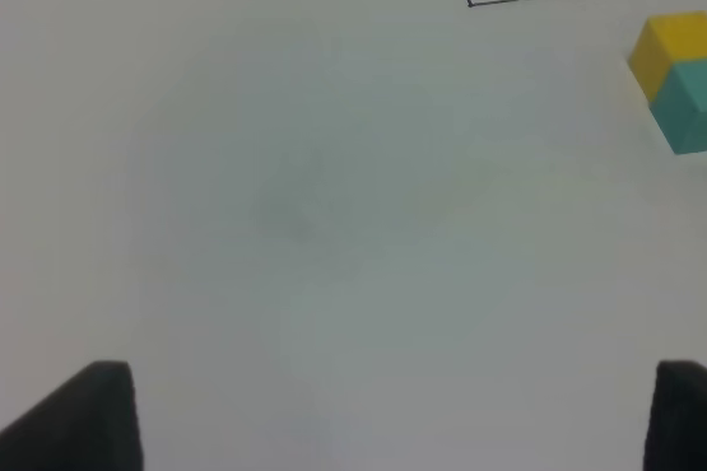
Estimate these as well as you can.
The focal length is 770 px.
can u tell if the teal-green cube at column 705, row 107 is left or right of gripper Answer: right
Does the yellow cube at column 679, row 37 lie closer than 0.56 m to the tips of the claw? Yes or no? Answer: yes
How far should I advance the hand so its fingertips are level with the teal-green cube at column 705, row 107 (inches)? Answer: 12.8 in
